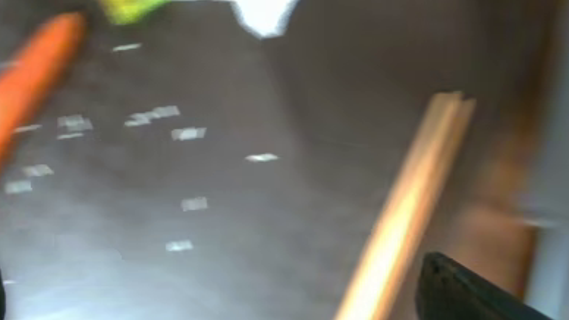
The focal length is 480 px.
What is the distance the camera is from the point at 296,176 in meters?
0.252

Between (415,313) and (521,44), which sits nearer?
(415,313)

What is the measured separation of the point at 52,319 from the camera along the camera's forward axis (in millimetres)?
242

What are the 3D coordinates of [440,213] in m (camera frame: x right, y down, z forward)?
(0.077, 0.026, 0.255)

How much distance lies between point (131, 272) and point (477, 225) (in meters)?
0.178

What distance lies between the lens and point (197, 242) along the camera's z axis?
9.76 inches

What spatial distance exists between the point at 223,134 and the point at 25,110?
10.7 cm

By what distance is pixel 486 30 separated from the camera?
0.858 feet

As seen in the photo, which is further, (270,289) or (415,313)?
(270,289)

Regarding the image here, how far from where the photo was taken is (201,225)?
24.8 centimetres

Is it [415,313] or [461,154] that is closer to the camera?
[415,313]

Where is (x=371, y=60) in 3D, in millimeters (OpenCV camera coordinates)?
(45, -53, 257)

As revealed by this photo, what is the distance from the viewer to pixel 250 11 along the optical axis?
0.252 metres

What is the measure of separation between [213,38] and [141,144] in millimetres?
69

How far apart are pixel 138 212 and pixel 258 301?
77mm

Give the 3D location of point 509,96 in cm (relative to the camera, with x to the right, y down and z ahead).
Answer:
(11.4, -3.3, 26.0)

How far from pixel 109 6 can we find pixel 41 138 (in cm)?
8.2

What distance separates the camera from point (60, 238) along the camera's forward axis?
243 mm

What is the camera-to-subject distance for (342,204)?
253mm

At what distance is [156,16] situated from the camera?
250mm

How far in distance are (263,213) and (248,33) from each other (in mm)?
96
